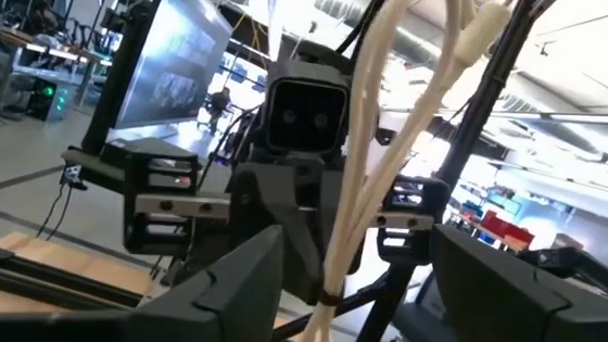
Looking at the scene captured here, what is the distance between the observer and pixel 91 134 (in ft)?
3.137

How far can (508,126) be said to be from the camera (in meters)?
5.044

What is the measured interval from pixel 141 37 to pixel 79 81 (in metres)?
4.796

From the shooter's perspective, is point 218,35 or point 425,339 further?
point 425,339

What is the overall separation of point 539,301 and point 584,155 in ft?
19.530

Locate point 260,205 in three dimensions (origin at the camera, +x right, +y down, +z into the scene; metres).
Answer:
(-0.021, 0.017, 0.173)

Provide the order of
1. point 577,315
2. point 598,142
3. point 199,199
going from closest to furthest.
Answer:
point 577,315 → point 199,199 → point 598,142

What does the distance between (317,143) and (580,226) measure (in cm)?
584.7

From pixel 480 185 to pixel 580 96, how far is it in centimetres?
166.4

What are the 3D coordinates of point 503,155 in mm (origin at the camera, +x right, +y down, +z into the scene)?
(2958, -226, 5042)

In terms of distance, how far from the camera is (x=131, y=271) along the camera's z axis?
79.1 centimetres

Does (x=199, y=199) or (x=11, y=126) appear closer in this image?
(x=199, y=199)

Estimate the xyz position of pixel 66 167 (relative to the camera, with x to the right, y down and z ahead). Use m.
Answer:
(-0.635, -0.008, 0.972)

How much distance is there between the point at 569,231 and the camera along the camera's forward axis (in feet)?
15.195

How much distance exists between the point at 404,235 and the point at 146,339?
0.201 meters

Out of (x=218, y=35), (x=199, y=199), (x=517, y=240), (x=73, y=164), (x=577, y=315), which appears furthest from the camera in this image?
(x=517, y=240)

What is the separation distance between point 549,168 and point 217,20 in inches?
205.56

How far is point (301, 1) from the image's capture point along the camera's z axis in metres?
4.382

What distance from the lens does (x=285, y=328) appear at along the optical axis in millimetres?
693

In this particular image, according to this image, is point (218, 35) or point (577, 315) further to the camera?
point (218, 35)

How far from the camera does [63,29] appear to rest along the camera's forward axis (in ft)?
14.441

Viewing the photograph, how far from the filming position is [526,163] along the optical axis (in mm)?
4925

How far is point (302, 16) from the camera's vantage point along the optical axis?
183.97 inches
